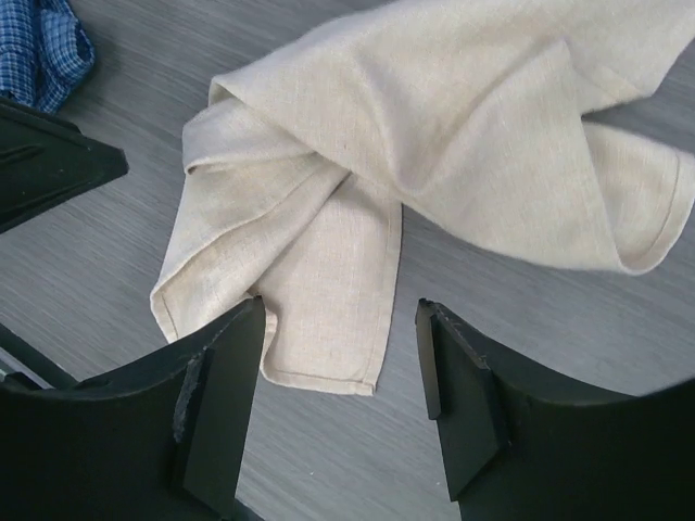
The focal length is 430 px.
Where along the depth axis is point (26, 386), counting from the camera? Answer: 378 mm
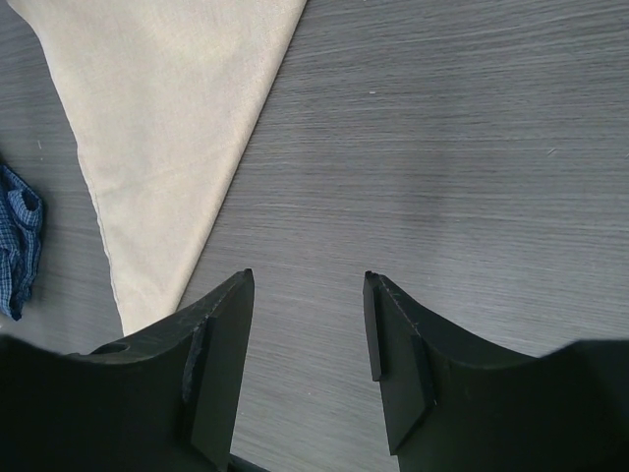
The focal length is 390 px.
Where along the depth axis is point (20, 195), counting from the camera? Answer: 473 mm
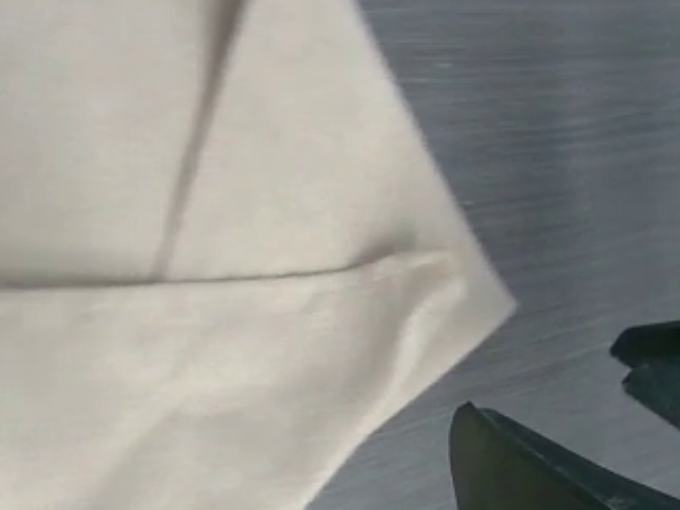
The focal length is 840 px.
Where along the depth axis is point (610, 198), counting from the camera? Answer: 459 mm
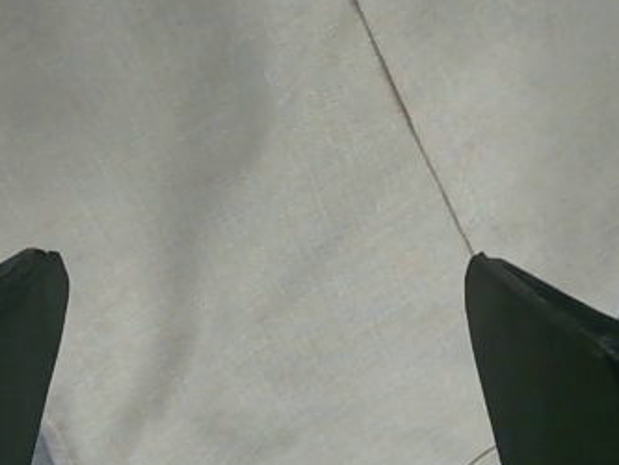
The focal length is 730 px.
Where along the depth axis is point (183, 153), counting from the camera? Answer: 237 mm
